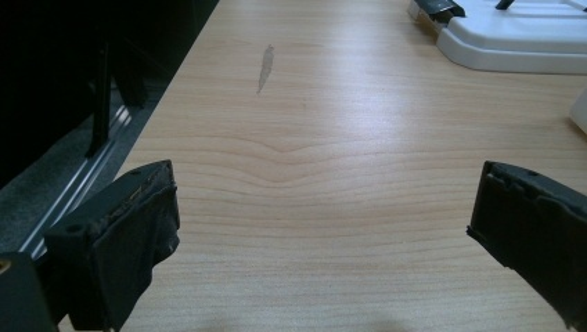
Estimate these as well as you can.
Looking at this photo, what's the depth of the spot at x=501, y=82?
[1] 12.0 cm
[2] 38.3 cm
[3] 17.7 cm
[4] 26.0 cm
4
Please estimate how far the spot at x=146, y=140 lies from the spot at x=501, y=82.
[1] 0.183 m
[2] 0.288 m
2
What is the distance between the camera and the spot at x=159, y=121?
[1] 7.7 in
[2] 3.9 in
1
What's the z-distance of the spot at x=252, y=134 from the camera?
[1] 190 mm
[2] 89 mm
1
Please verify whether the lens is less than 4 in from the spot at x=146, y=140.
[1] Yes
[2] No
2
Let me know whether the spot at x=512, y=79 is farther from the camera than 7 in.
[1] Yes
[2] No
1
